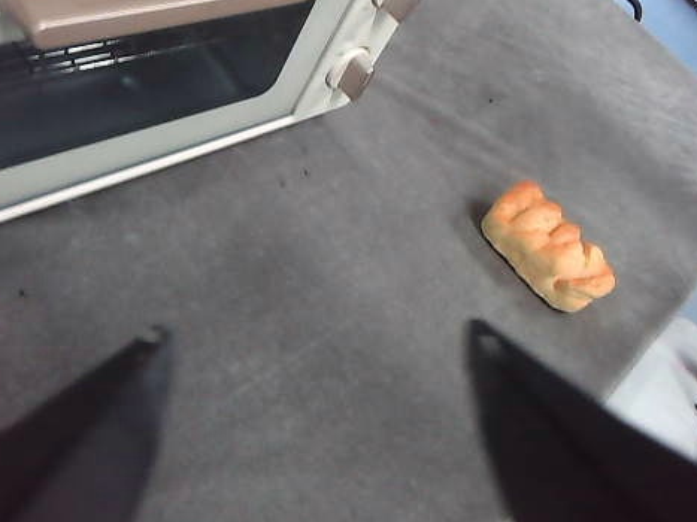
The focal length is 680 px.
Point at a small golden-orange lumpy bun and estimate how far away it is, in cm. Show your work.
Location: (547, 245)
Opposite edges: (497, 199), (596, 300)
Size in the image = √((596 − 497)² + (300 − 199)²) = 141 px
Actual size ≈ 10.5 cm
Depth = focal length × actual size ÷ size in the image = 680 × 10.5 ÷ 141 = 50.6 cm
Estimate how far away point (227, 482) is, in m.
0.358
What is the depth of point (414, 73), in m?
0.654
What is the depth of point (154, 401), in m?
0.112
